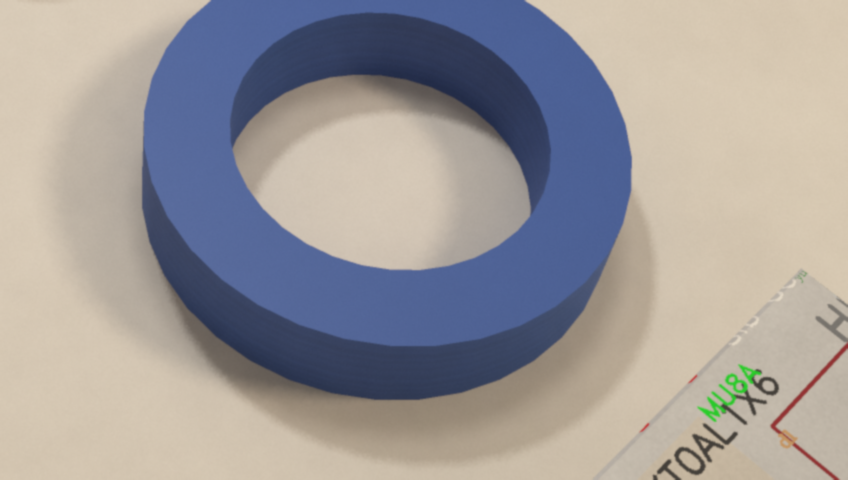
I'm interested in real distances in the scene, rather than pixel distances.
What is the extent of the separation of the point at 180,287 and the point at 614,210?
0.335ft

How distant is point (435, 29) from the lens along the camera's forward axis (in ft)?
1.415

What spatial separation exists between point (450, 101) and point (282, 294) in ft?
0.302

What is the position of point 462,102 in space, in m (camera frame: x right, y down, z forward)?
(0.010, -0.035, 0.447)

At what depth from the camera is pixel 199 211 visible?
1.269 ft

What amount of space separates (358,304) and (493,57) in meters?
0.083

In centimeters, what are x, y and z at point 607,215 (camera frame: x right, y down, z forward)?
(4.3, -0.6, 40.4)

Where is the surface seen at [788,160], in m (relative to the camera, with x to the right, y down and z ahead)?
(0.095, -0.021, 0.453)

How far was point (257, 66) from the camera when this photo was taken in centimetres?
41.7

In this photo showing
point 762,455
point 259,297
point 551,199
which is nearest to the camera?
point 762,455

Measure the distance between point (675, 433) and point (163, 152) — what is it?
0.555 feet

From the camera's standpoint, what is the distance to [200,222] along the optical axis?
385 millimetres

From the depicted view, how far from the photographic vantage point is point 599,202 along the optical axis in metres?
0.405

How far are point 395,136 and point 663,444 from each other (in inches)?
7.41

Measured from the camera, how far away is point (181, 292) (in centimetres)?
39.9

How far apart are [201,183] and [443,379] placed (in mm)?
70

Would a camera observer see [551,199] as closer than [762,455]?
No

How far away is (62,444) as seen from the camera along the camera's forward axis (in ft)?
1.234

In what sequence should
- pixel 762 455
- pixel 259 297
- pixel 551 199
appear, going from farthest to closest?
pixel 551 199, pixel 259 297, pixel 762 455

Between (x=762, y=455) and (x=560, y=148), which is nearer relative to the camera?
(x=762, y=455)

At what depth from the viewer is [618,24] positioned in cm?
47.2

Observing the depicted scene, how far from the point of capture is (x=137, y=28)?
1.461ft
